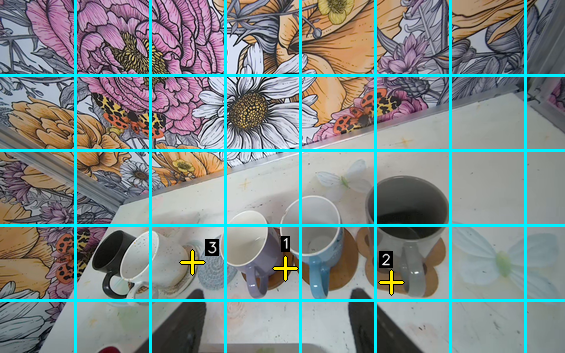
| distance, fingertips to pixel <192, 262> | 41 cm |
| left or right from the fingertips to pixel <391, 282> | right |
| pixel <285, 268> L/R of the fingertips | right |
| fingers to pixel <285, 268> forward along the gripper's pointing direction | 19 cm |
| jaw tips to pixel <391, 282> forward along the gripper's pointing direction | 13 cm |
